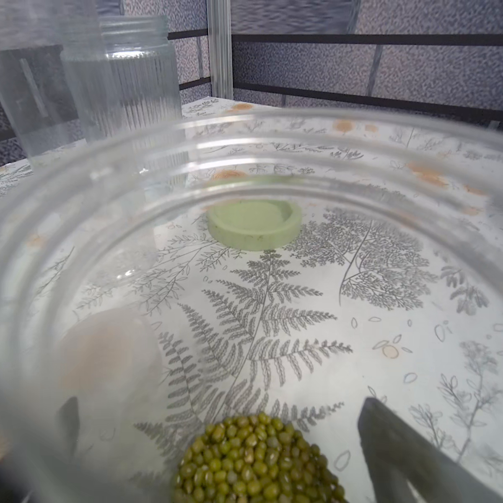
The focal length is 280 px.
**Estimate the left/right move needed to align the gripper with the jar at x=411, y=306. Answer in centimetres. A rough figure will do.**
right 12 cm

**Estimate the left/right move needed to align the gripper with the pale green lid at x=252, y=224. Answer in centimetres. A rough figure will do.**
right 3 cm

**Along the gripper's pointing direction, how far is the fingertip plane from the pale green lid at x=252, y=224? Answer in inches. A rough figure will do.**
6 in

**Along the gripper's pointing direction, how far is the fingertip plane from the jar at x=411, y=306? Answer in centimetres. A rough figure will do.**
8 cm

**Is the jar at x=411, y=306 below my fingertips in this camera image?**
no

